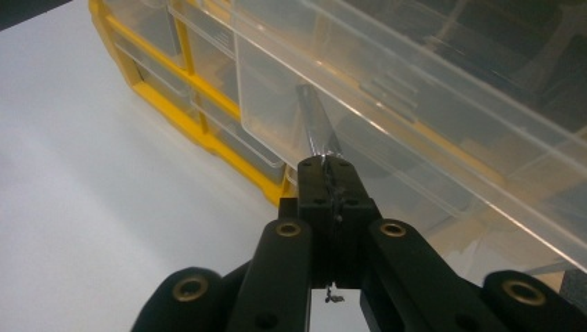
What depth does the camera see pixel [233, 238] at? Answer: 13.0 inches.
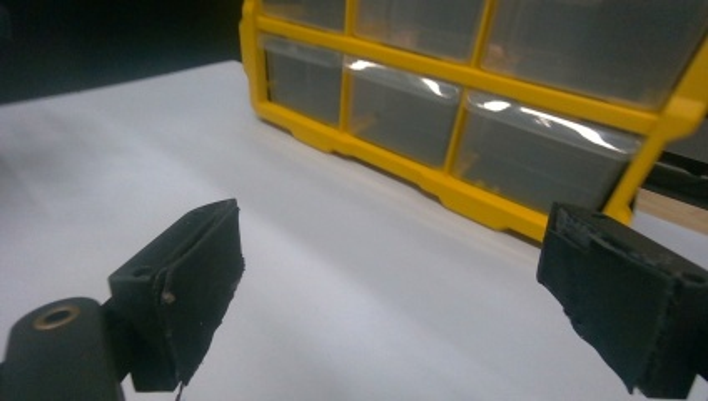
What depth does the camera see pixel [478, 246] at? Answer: 11.5 inches.
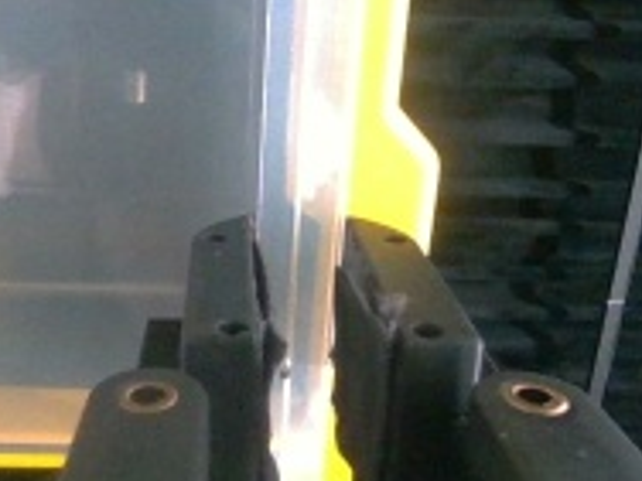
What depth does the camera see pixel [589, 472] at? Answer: 2.5 inches.
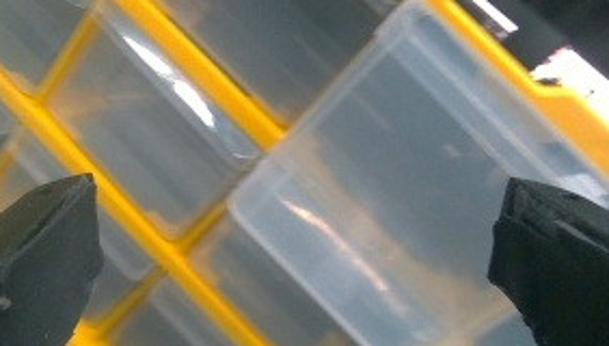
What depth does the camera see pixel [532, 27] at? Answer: 78.3 inches.
